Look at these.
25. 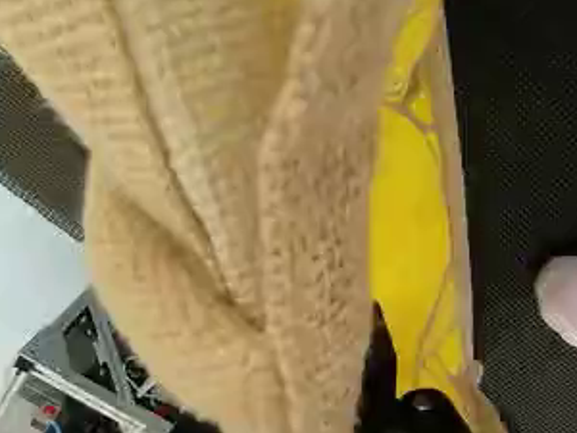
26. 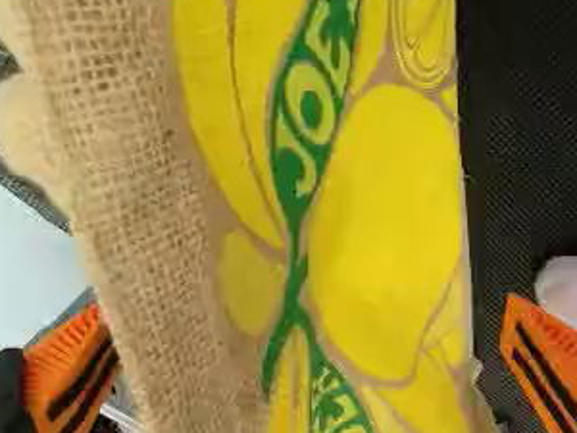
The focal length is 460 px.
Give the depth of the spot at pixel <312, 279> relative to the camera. The distance between the camera and the spot at pixel <312, 279> comes out to 194 mm.
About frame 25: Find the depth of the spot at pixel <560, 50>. Looking through the camera, the spot at pixel <560, 50> is about 318 mm away.
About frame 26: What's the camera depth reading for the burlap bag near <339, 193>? The estimated depth of the burlap bag near <339, 193> from the camera is 205 mm.
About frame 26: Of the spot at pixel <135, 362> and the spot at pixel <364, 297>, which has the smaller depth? Between the spot at pixel <364, 297> and the spot at pixel <135, 362>, the nearer to the camera turns out to be the spot at pixel <135, 362>.
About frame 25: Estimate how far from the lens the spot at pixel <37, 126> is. As far as I can tell, the spot at pixel <37, 126> is 400 mm from the camera.
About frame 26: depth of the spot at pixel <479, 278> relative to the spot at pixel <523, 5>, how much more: Seen from the camera, the spot at pixel <479, 278> lies further off than the spot at pixel <523, 5> by about 87 mm.
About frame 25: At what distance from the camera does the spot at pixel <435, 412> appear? The distance between the camera and the spot at pixel <435, 412> comes out to 121 mm.
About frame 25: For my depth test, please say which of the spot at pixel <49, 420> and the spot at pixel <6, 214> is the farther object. Depth comparison of the spot at pixel <49, 420> and the spot at pixel <6, 214>: the farther is the spot at pixel <6, 214>.
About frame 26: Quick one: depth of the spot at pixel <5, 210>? The range from the camera to the spot at pixel <5, 210> is 1178 mm.
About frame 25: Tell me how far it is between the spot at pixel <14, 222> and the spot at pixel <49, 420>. Between the spot at pixel <14, 222> and the spot at pixel <49, 420>, the distance is 615 mm.
